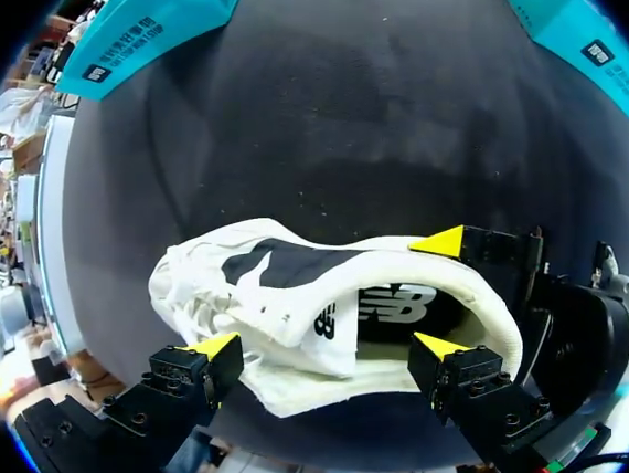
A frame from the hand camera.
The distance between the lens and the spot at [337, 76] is 0.18 m.
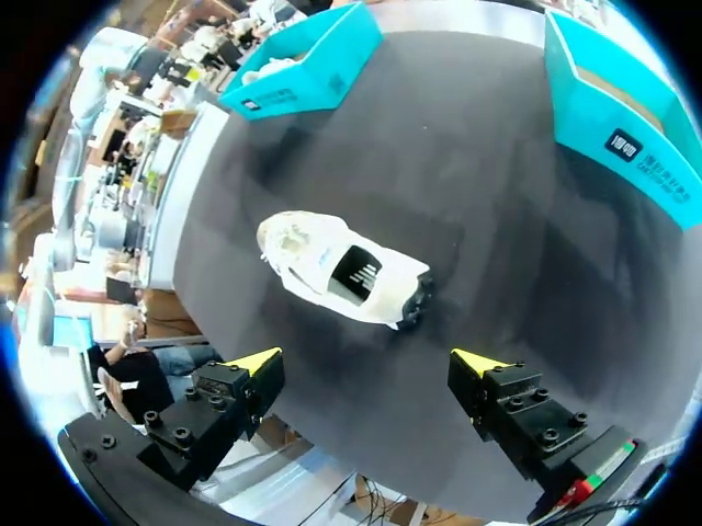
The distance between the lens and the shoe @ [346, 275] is 0.29 m.
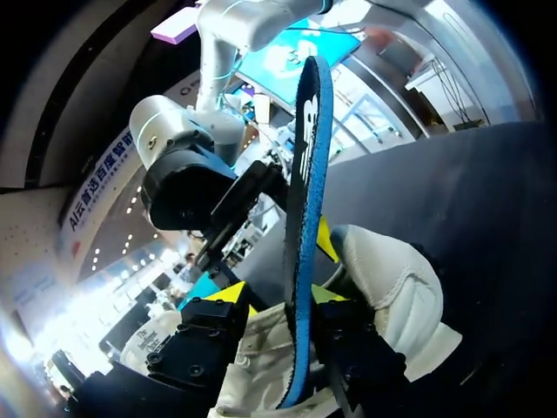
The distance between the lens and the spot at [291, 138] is 2.92 m.
